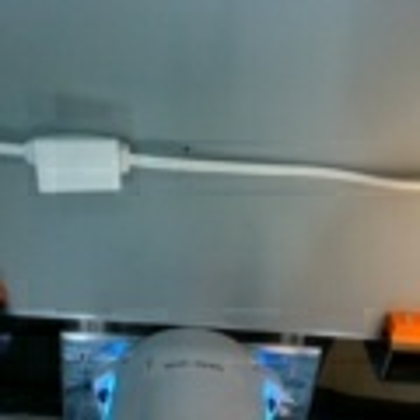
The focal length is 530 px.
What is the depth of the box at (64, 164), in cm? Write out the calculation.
Real size ≈ 5.2 cm
Opposite edges: (29, 164), (127, 164)
Size in the image = 127 - 29 = 98 px
Depth = focal length * real size / size in the image = 530 * 5.2 / 98 = 28.1 cm
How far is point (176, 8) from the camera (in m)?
0.284
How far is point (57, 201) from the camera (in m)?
0.331
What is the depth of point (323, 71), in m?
0.297
